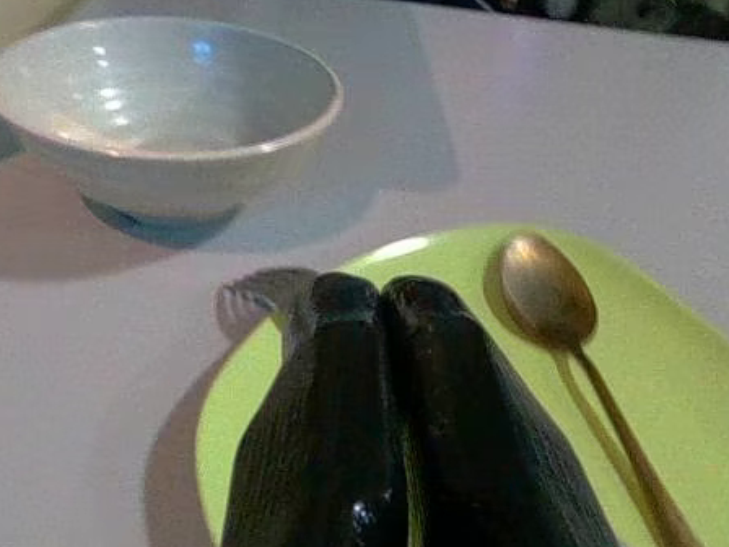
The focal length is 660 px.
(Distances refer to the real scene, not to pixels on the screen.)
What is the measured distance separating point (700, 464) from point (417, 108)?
29.3cm

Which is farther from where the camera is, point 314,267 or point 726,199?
point 726,199

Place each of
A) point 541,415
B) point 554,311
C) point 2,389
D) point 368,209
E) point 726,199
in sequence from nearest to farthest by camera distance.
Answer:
1. point 541,415
2. point 2,389
3. point 554,311
4. point 368,209
5. point 726,199

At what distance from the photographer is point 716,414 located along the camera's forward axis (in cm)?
24.6

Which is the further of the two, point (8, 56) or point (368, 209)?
point (368, 209)

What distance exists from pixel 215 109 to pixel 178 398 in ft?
0.587

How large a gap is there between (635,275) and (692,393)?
0.063 meters

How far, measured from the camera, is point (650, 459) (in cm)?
23.0

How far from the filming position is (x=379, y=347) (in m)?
0.079

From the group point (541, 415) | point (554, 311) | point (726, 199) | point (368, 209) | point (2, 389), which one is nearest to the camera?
point (541, 415)

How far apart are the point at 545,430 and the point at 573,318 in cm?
21.7

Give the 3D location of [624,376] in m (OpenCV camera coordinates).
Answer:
(0.099, 0.039, 0.259)

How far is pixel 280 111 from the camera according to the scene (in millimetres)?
336

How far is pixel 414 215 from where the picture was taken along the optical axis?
342mm

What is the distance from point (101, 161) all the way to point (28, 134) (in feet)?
0.101

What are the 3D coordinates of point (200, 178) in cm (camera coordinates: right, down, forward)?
(-6.4, -3.7, 25.3)

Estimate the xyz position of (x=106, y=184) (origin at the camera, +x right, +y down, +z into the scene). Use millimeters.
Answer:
(-105, -36, 261)

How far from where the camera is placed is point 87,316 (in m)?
0.254

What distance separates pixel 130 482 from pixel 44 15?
1.550 ft

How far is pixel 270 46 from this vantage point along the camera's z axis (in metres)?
0.340

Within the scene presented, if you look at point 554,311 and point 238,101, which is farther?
point 238,101

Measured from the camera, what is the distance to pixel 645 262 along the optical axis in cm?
33.4

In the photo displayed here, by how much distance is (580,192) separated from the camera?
0.385 meters
